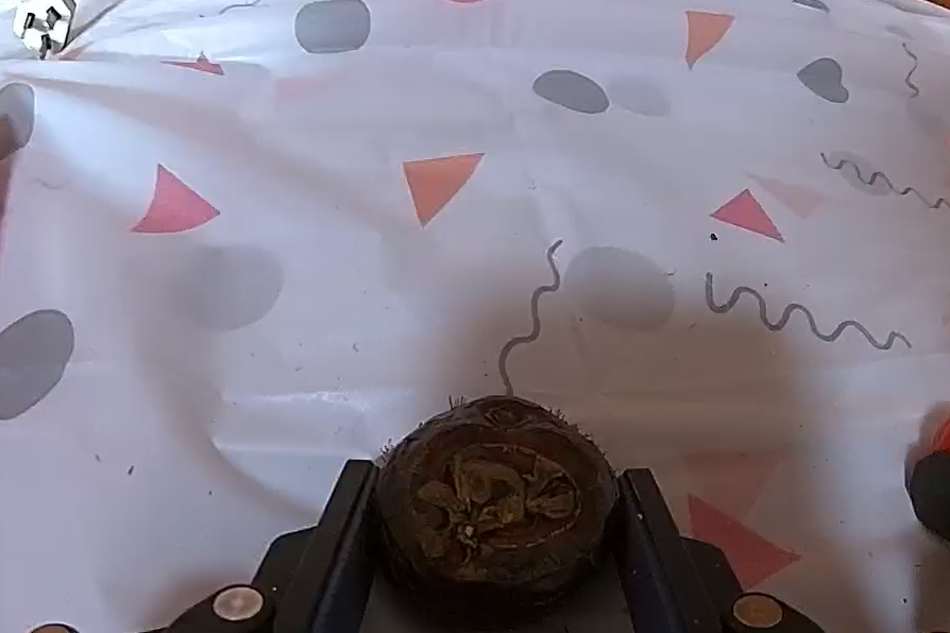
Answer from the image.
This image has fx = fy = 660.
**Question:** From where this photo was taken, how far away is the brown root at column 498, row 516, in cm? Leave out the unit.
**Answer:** 10.1

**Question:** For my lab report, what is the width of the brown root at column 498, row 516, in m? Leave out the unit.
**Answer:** 0.041

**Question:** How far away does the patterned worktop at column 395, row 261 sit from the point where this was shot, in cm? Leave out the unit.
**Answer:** 16.6

